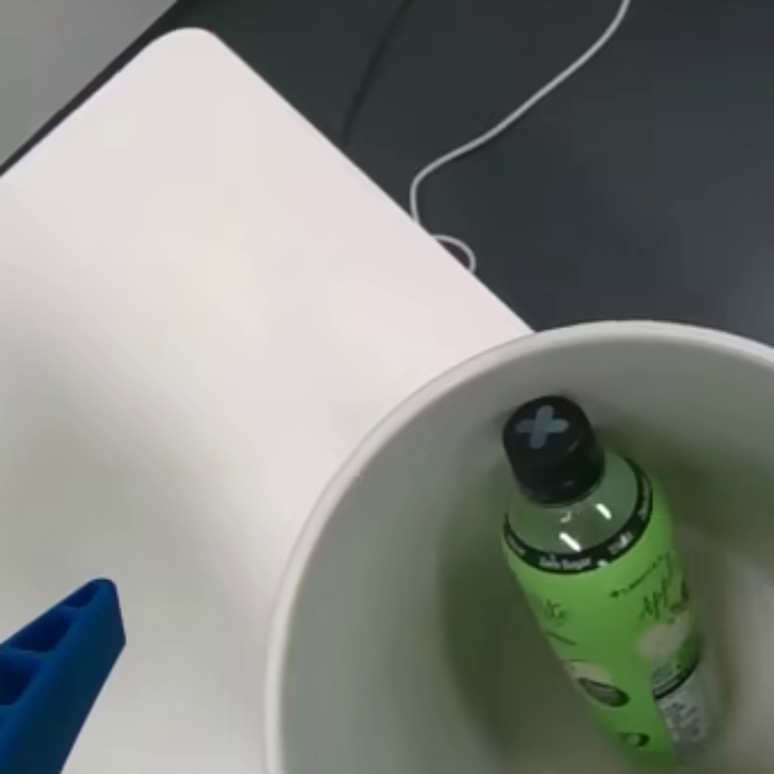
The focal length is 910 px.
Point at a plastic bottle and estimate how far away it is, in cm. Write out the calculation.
Position in the image: (598, 580)
Edge pixels: (533, 617), (676, 545)
Size in pixels = √((676 − 533)² + (617 − 545)²) = 160 px
Real size ≈ 5.9 cm
Depth = focal length × real size ÷ size in pixels = 910 × 5.9 ÷ 160 = 33.6 cm
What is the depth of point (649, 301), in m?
1.284
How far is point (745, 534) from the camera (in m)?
0.403
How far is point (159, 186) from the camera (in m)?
0.632
